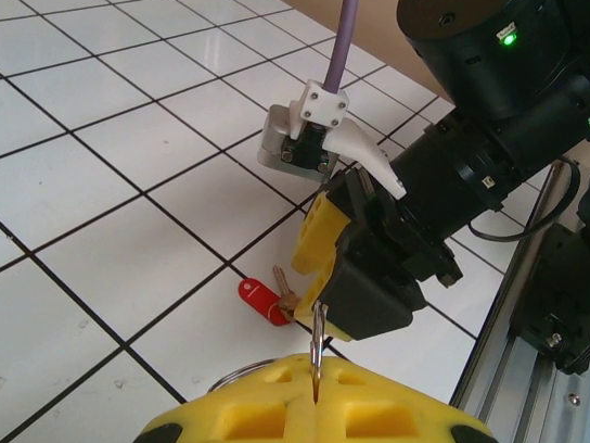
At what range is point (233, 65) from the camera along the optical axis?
562 mm

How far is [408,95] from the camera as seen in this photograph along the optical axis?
0.645 m

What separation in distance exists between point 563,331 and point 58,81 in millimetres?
549

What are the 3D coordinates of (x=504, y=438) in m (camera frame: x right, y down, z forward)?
(0.155, 0.160, 0.310)

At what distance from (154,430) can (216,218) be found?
31.9 centimetres

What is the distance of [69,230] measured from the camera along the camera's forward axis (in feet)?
1.080

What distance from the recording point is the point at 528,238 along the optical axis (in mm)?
486

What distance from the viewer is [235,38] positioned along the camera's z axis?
2.021 ft

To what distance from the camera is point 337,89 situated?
0.199m

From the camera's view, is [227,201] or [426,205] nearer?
[426,205]

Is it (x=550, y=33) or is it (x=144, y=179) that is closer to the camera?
(x=550, y=33)

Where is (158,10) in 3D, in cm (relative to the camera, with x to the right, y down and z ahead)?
(-19.3, -29.9, 60.9)

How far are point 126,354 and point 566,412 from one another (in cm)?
34.1

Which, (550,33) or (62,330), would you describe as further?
(62,330)

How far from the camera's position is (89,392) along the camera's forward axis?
25.8 cm

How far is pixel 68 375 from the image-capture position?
0.262 meters

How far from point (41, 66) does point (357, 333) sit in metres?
0.430

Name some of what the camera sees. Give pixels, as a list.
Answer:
- keyring (316, 341)
